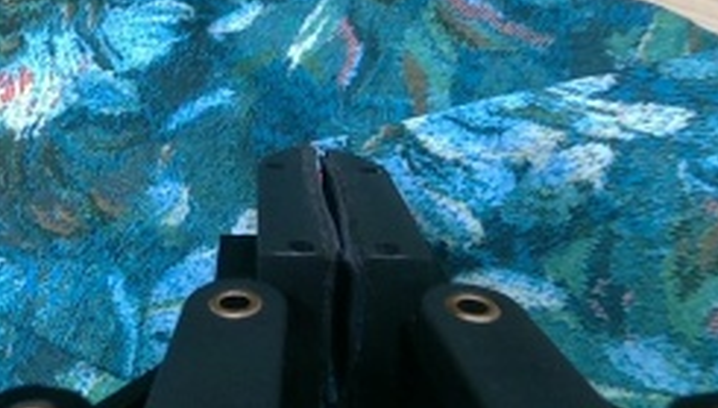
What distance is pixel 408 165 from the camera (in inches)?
4.33

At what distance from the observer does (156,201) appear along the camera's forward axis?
0.123 m

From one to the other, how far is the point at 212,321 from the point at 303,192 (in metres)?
0.029

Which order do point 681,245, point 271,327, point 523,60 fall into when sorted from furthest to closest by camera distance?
point 523,60, point 681,245, point 271,327

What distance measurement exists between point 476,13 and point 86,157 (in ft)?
0.293

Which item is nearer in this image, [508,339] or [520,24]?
[508,339]

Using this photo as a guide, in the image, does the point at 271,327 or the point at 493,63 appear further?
the point at 493,63

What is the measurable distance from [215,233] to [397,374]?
5.4cm

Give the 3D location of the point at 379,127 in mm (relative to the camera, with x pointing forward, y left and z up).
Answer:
(137, -4, 16)

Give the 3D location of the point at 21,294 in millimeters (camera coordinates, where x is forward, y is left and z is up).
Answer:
(111, 62, -17)

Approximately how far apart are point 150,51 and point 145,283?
0.173ft

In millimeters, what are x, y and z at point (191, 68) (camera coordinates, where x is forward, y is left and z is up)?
(133, 36, 29)

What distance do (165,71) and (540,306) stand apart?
87mm

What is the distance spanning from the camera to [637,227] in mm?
118

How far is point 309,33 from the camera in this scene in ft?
0.481

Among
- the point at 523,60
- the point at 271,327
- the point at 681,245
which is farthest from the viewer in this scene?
the point at 523,60

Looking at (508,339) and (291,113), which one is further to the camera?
(291,113)

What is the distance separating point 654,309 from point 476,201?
0.033m

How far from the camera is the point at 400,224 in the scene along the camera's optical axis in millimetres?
84

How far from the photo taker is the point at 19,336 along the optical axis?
107 mm

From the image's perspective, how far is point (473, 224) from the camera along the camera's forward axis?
0.118 m

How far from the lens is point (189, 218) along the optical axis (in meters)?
0.121

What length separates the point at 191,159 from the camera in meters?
0.125
